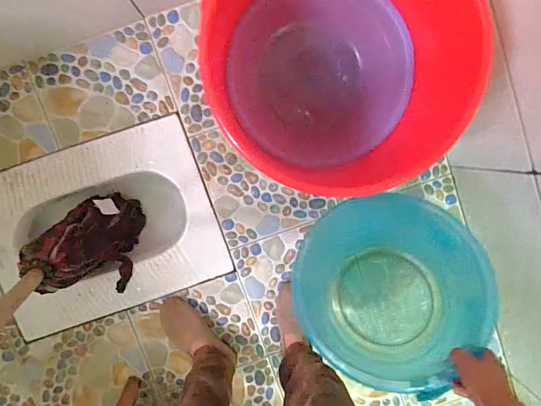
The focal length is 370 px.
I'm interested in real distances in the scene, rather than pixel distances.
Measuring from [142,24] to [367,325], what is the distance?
0.901 m

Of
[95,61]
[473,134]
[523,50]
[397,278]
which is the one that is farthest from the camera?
[397,278]

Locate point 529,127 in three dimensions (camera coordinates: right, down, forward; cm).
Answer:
(42.0, -12.3, 60.6)

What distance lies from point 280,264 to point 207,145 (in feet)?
1.136

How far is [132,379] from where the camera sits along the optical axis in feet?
3.167

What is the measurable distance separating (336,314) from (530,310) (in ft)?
1.327

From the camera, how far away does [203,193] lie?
907 millimetres

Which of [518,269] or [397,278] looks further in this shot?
[397,278]

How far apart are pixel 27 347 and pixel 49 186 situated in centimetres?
42.0

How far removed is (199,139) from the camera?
35.00 inches

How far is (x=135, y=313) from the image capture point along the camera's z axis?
94.7 centimetres

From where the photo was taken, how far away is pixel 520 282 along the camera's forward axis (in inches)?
31.68

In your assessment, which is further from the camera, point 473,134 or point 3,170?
point 3,170

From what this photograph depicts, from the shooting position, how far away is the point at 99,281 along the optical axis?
934 millimetres

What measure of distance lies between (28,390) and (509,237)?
3.959 ft

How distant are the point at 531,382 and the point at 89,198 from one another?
44.65 inches

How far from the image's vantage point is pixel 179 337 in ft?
3.072

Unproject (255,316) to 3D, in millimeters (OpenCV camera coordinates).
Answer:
(-40, 287, 955)

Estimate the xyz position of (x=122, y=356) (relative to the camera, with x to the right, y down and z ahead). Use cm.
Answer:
(-38.2, 39.4, 96.4)

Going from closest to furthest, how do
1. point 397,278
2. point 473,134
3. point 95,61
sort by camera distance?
point 473,134, point 95,61, point 397,278

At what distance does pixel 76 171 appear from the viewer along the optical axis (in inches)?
35.65

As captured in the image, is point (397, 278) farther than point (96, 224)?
Yes

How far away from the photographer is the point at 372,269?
94.5 cm
